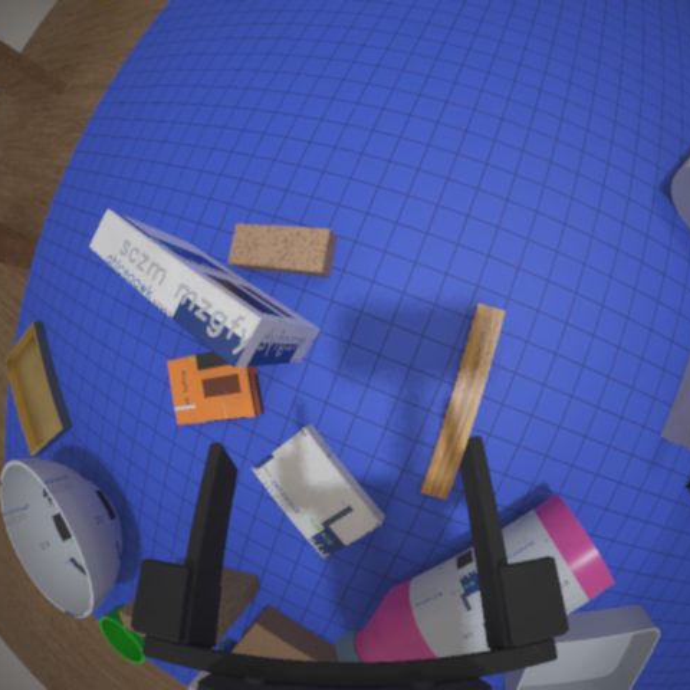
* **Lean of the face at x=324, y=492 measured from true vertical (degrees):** 90
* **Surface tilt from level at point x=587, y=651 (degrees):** 0
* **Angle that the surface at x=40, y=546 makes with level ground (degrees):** 72
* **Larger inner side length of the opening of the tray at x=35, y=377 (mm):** 99
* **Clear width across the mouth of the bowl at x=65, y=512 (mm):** 124
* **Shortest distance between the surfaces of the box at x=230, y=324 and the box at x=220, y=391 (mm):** 8
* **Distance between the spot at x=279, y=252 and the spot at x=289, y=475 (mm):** 125
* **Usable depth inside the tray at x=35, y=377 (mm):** 10
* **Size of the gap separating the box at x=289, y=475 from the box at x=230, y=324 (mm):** 36
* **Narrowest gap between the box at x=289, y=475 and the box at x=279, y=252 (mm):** 85
